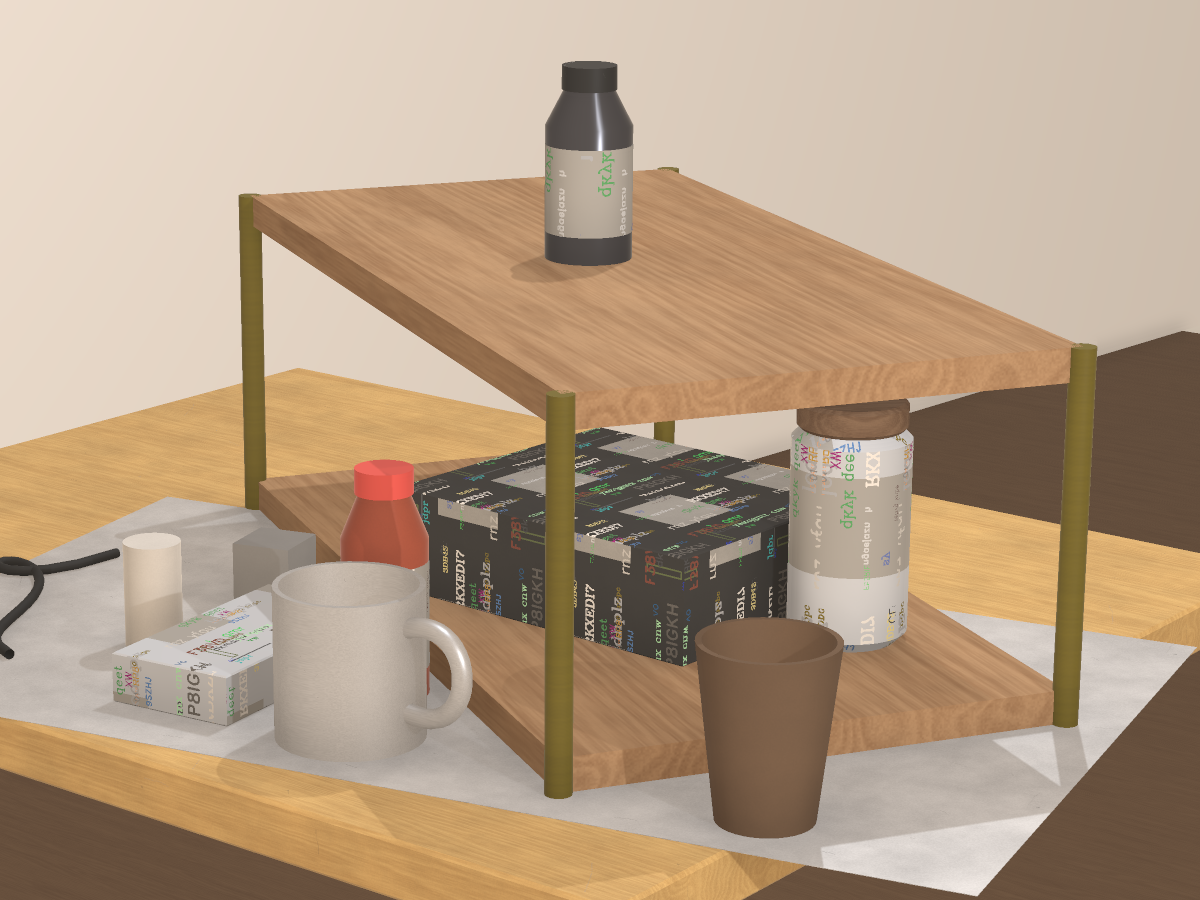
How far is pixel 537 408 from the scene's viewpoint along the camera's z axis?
4.820 ft

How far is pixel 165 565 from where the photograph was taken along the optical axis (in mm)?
1669

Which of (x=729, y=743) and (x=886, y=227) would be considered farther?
(x=886, y=227)

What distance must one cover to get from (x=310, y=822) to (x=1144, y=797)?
2617 mm

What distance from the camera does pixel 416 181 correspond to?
15.459ft

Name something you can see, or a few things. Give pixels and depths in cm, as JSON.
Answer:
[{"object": "block", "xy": [269, 557], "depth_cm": 174.9}]

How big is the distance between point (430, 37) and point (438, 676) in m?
3.12

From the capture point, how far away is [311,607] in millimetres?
1510

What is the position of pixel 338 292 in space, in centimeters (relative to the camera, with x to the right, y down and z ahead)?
(-38.2, -23.0, 463.4)

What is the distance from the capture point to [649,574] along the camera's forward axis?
1.61 metres

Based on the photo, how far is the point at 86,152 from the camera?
423.8 centimetres

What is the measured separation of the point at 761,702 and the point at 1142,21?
487.5 cm

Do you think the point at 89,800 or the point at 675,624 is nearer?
the point at 675,624

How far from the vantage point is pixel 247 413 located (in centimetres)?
192.6

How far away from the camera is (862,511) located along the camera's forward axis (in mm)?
1611

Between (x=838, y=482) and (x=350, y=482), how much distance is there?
428 millimetres

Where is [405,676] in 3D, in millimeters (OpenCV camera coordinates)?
(-94, 109, 1530)

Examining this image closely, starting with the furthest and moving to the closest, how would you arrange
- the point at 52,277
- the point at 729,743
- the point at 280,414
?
1. the point at 52,277
2. the point at 280,414
3. the point at 729,743
